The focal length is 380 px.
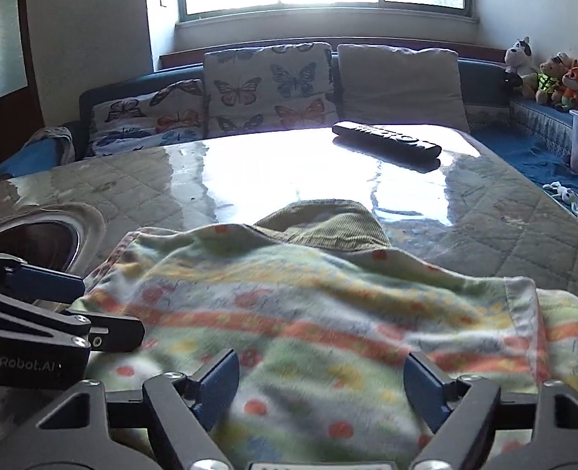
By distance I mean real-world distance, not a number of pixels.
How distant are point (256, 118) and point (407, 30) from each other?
54.97 inches

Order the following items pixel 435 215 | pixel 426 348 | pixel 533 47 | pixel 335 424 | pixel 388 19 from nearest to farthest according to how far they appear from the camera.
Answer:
pixel 335 424, pixel 426 348, pixel 435 215, pixel 533 47, pixel 388 19

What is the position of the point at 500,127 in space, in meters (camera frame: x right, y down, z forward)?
(1.077, -0.583, 1.701)

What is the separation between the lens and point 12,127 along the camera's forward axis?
6.770 feet

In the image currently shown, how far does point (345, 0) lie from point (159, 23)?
1.263 m

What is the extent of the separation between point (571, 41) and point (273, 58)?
4.791ft

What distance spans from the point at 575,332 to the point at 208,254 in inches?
9.06

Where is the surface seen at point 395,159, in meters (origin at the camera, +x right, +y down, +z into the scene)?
(0.128, -0.094, 0.445)

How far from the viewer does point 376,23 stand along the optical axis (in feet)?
7.342

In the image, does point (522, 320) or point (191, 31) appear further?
point (191, 31)

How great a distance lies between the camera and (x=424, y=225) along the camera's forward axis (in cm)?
30.3

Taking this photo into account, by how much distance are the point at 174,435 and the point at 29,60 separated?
99.05 inches

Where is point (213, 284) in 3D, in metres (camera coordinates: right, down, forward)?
(-0.044, 0.028, 0.221)

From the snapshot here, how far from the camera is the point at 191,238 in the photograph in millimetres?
265

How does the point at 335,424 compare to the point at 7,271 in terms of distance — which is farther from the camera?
the point at 7,271

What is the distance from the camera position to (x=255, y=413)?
5.55 inches

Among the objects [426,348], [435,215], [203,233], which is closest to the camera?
[426,348]

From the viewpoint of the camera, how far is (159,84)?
175.2cm

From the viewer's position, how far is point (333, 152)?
479mm

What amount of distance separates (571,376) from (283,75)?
5.636ft

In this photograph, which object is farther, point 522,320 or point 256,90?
point 256,90

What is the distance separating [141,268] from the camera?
0.808 ft

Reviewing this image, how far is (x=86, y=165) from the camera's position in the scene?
1.852ft
